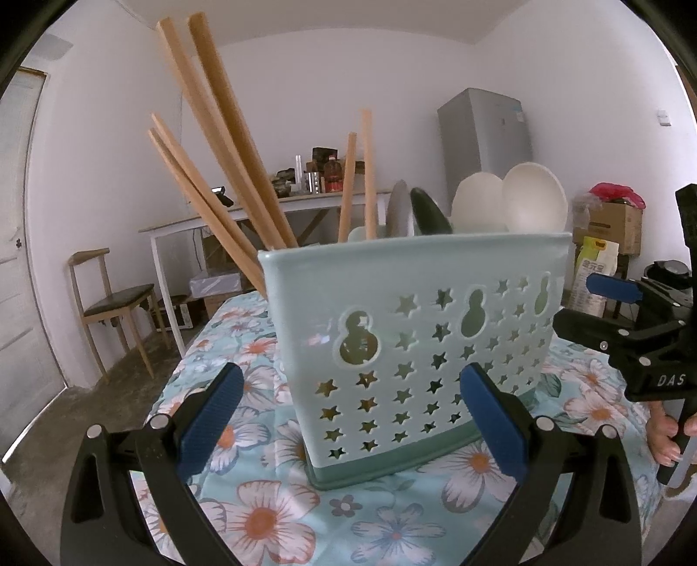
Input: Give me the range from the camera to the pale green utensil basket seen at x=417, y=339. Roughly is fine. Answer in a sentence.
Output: In camera coordinates, the pale green utensil basket seen at x=417, y=339 has a depth of 4 inches.
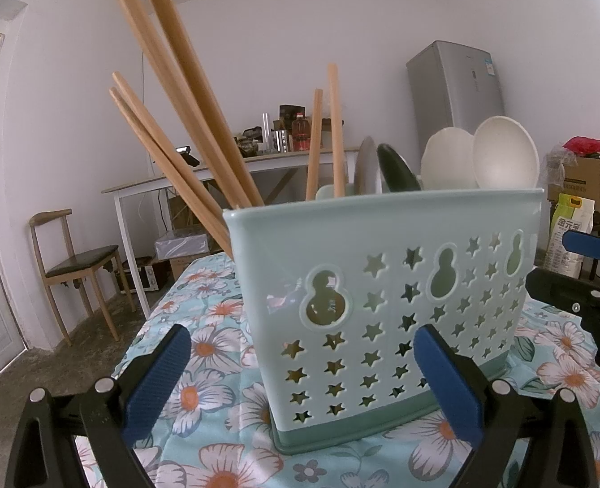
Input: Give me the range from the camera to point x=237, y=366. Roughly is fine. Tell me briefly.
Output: In camera coordinates, point x=237, y=366 has a depth of 8 inches.
